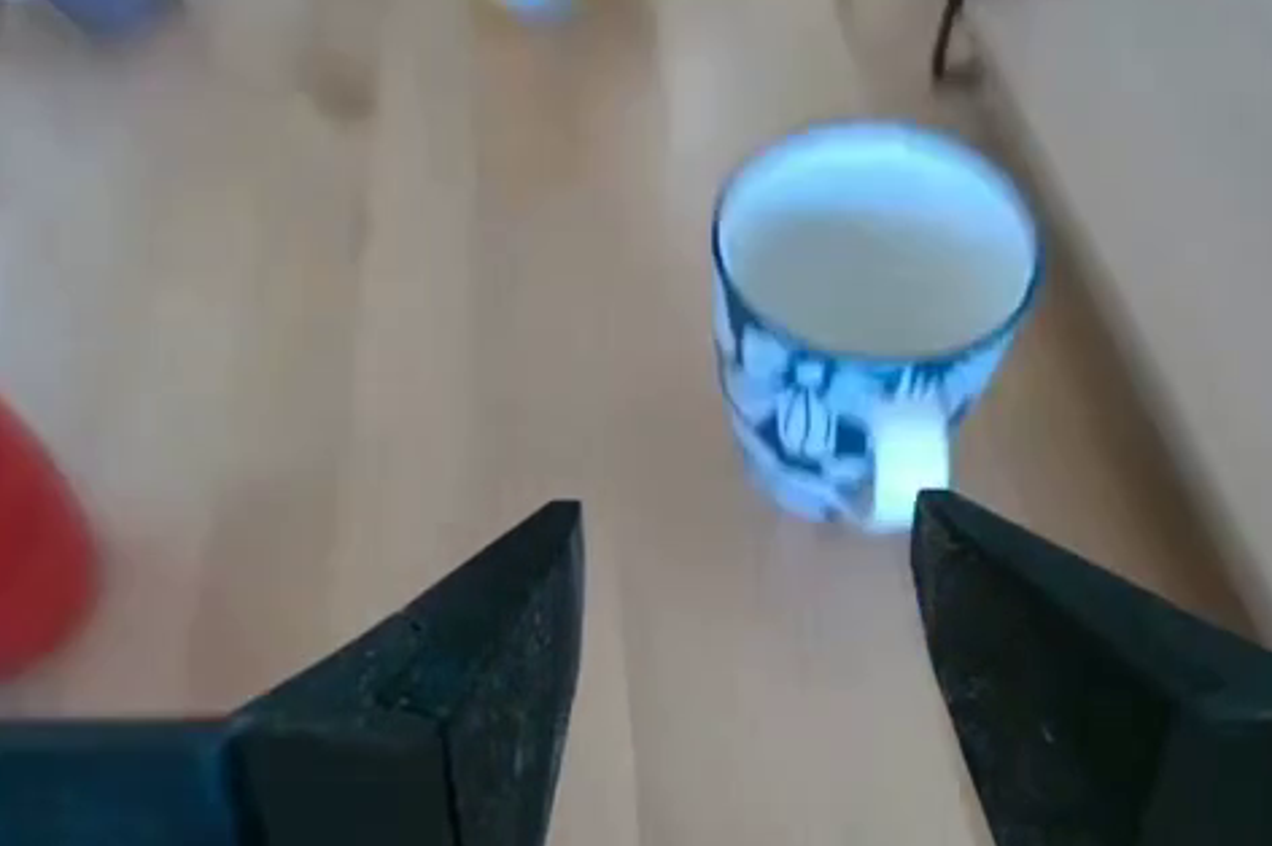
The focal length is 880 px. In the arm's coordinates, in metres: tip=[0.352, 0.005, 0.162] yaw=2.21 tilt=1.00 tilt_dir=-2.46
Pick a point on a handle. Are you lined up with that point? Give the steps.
Handle: pixel (912, 440)
Going straight down, the gripper lands at: (732, 834)
Offset right in the image ≈ 0.049 m
Offset up in the image ≈ 0.079 m
Image right, in the arm's axes = (cos(yaw), sin(yaw)) = (cos(2.21), sin(2.21)) = (-0.597, 0.803)
Image up, in the arm's axes = (-sin(yaw), cos(yaw)) = (-0.803, -0.597)
Move = offset right × image right + offset up × image up = 0.049 × (-0.597, 0.803) + 0.079 × (-0.803, -0.597) = (-0.093, -0.008) m
Goal = tip + move = (0.352, 0.005) + (-0.093, -0.008) = (0.259, -0.003) m
Length of the move = √((-0.093)² + (-0.008)²) = 0.093 m
Lined up (within 0.02 m)? 0.093 ≥ 0.02, so no
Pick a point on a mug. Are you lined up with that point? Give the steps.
Mug: pixel (877, 246)
Going straight down, the gripper lands at: (732, 834)
Offset right in the image ≈ 0.048 m
Offset up in the image ≈ 0.140 m
Image right, in the arm's axes = (cos(yaw), sin(yaw)) = (cos(2.21), sin(2.21)) = (-0.597, 0.803)
Image up, in the arm's axes = (-sin(yaw), cos(yaw)) = (-0.803, -0.597)
Move = offset right × image right + offset up × image up = 0.048 × (-0.597, 0.803) + 0.140 × (-0.803, -0.597) = (-0.141, -0.045) m
Goal = tip + move = (0.352, 0.005) + (-0.141, -0.045) = (0.211, -0.040) m
Length of the move = √((-0.141)² + (-0.045)²) = 0.148 m
Lined up (within 0.02 m)? 0.148 ≥ 0.02, so no
